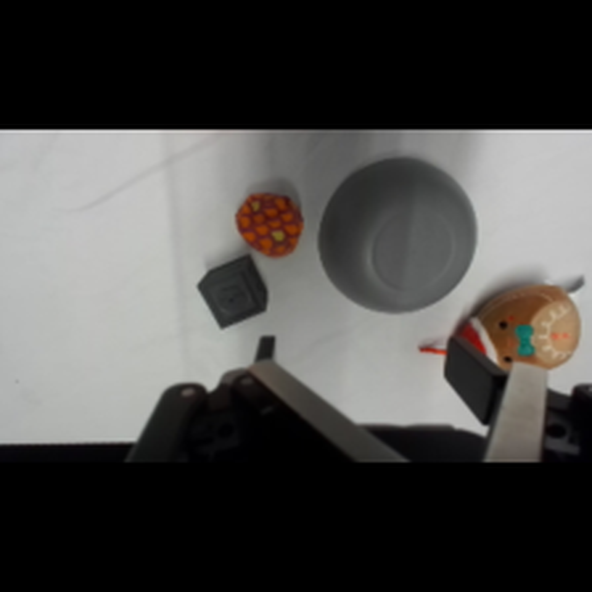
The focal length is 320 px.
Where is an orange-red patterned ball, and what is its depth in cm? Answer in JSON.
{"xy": [270, 220], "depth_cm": 32.0}
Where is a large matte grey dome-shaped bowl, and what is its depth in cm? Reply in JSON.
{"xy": [397, 236], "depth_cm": 31.3}
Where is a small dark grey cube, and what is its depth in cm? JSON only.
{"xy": [233, 289], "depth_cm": 33.9}
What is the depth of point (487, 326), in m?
0.37
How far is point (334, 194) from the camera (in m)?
0.35
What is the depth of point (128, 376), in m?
0.42
